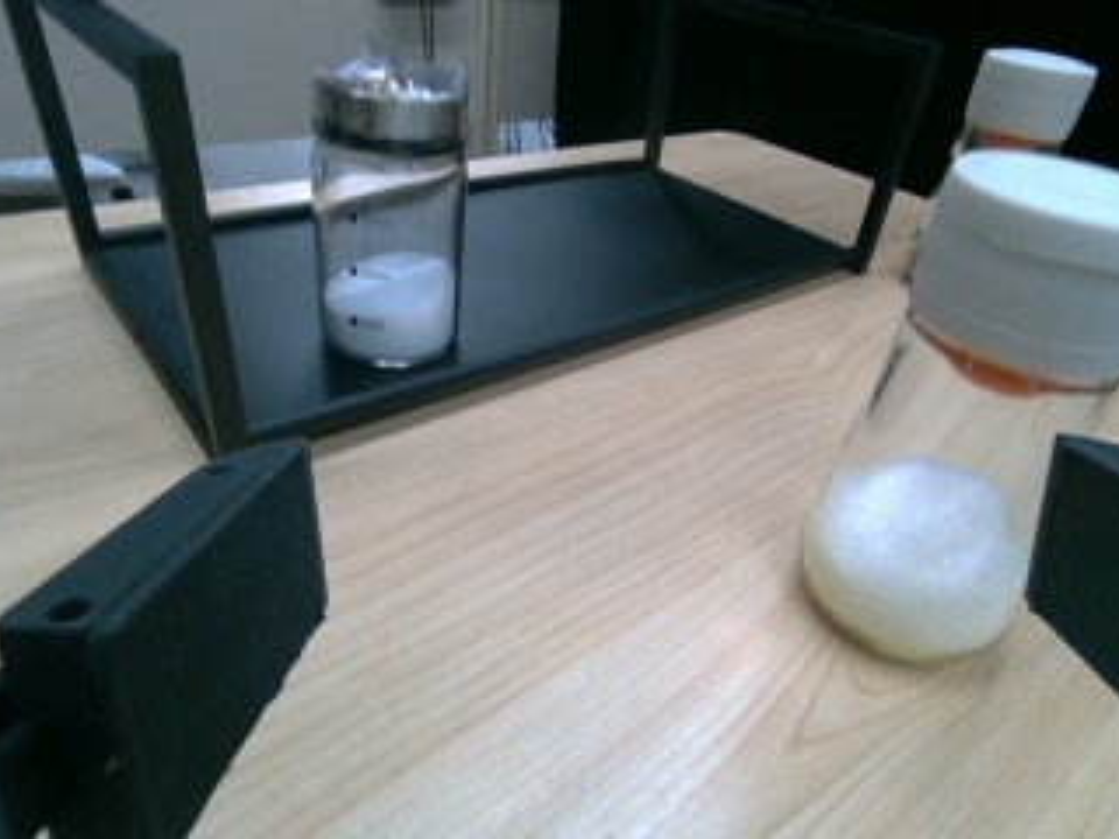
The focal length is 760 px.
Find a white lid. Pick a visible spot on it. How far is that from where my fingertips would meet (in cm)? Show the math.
Where the fingertips would meet: at (659, 471), depth ≈ 11.4 cm
White lid: at (1029, 92), depth ≈ 38.9 cm
Ahead = object depth - fingertip depth = 38.9 - 11.4 = 27.5 cm
Right of the fingertips ≈ 21.5 cm
Down from the fingertips ≈ -17.7 cm
Straight-line distance = √(ahead² + right² + down²) = √(27.5² + 21.5² + (-17.7)²) = 39.1 cm
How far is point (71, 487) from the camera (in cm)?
25.3
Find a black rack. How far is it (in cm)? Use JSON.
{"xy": [613, 253], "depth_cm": 46.7}
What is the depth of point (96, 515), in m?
0.24
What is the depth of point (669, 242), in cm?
49.6
